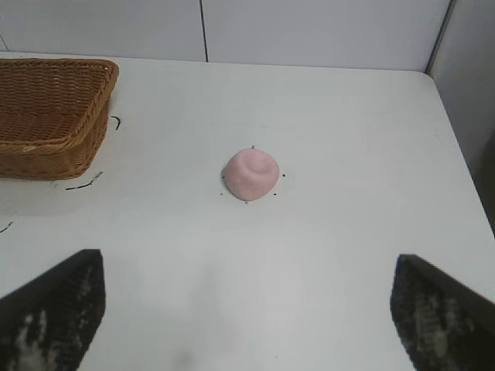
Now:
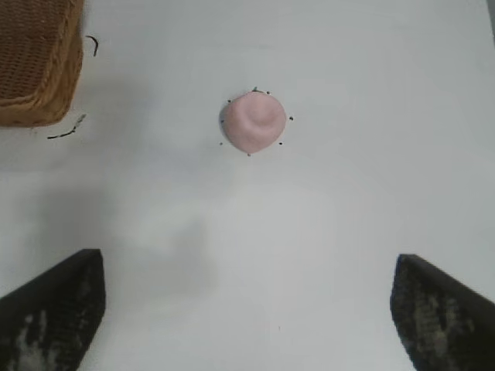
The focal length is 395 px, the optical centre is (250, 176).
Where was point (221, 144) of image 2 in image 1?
[222, 194]
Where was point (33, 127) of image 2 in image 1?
[54, 180]
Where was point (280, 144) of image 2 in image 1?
[274, 194]
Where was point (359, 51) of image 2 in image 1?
[340, 130]
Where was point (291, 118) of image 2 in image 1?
[283, 175]
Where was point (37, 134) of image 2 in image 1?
[57, 185]
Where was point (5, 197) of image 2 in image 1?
[17, 234]
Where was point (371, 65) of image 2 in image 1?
[351, 139]
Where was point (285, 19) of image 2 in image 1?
[278, 109]
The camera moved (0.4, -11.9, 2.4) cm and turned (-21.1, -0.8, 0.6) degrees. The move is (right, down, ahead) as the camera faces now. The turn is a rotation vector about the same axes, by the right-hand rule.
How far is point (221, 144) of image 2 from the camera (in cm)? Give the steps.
Same point in image 1: (222, 194)
Lens distortion: small
Corrected for the turn = (222, 194) rotated by (21.1, 0.8, -0.6) degrees = (226, 44)
Shift in y = 44 - 144 = -100 px
Pixels from centre = 44 - 176 = -132 px
Depth = (focal length × move down - pixels from centre × move ahead) / shift = (395 × (-11.9) - (-132) × 2.4) / (-100) = (-4700.5 - (-316.8)) / (-100) = -4383.7 / (-100) = 43.8 cm
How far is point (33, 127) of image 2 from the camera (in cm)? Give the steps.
Same point in image 1: (54, 180)
Lens distortion: small
Corrected for the turn = (54, 180) rotated by (21.1, 0.8, -0.6) degrees = (47, 31)
Shift in y = 31 - 127 = -96 px
Pixels from centre = 31 - 176 = -145 px
Depth = (focal length × move down - pixels from centre × move ahead) / shift = (395 × (-11.9) - (-145) × 2.4) / (-96) = (-4700.5 - (-348)) / (-96) = -4352.5 / (-96) = 45.3 cm
